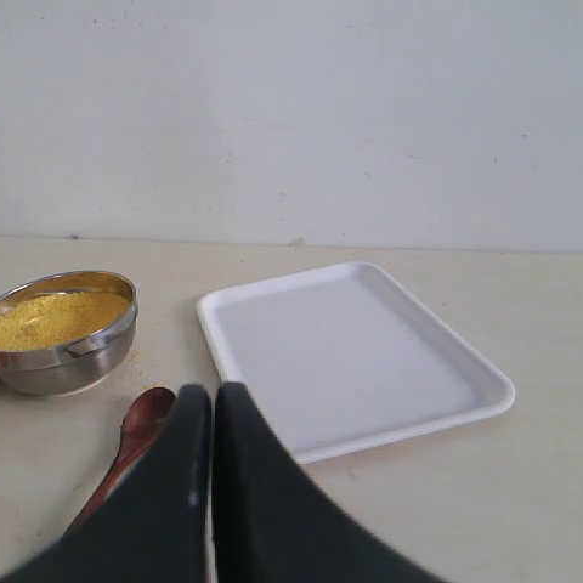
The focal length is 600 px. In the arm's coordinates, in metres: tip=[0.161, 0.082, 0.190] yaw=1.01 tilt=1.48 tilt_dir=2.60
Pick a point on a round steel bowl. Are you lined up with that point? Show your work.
Round steel bowl: pixel (63, 369)
Going straight down, the gripper lands: below the image
Error right in the image ≈ -0.143 m
Error up in the image ≈ 0.287 m
Image right, in the arm's axes = (cos(yaw), sin(yaw)) = (cos(1.01), sin(1.01)) = (0.532, 0.847)
Image up, in the arm's axes = (-sin(yaw), cos(yaw)) = (-0.847, 0.532)
Move = error right · image right + error up · image up = -0.143 · (0.532, 0.847) + 0.287 · (-0.847, 0.532) = (-0.319, 0.032) m
New position = tip + move = (0.161, 0.082) + (-0.319, 0.032) = (-0.158, 0.114) m
Distance to move = √((-0.319)² + 0.032²) = 0.321 m
Lined up (within 0.02 m)? 0.321 ≥ 0.02, so no
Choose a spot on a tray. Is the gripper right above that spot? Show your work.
Tray: pixel (349, 367)
Going straight down, the gripper lands: below the image
Error right in the image ≈ 0.078 m
Error up in the image ≈ 0.309 m
Image right, in the arm's axes = (cos(yaw), sin(yaw)) = (cos(1.01), sin(1.01)) = (0.532, 0.847)
Image up, in the arm's axes = (-sin(yaw), cos(yaw)) = (-0.847, 0.532)
Move = error right · image right + error up · image up = 0.078 · (0.532, 0.847) + 0.309 · (-0.847, 0.532) = (-0.220, 0.230) m
New position = tip + move = (0.161, 0.082) + (-0.220, 0.230) = (-0.059, 0.312) m
Distance to move = √((-0.220)² + 0.230²) = 0.318 m
Lined up (within 0.02 m)? 0.318 ≥ 0.02, so no
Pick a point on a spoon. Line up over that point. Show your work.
Spoon: pixel (150, 409)
Going straight down, the gripper lands: below the image
Error right in the image ≈ -0.082 m
Error up in the image ≈ 0.276 m
Image right, in the arm's axes = (cos(yaw), sin(yaw)) = (cos(1.01), sin(1.01)) = (0.532, 0.847)
Image up, in the arm's axes = (-sin(yaw), cos(yaw)) = (-0.847, 0.532)
Move = error right · image right + error up · image up = -0.082 · (0.532, 0.847) + 0.276 · (-0.847, 0.532) = (-0.277, 0.077) m
New position = tip + move = (0.161, 0.082) + (-0.277, 0.077) = (-0.116, 0.159) m
Distance to move = √((-0.277)² + 0.077²) = 0.288 m
Lined up before the move (within 0.02 m)? 0.288 ≥ 0.02, so no
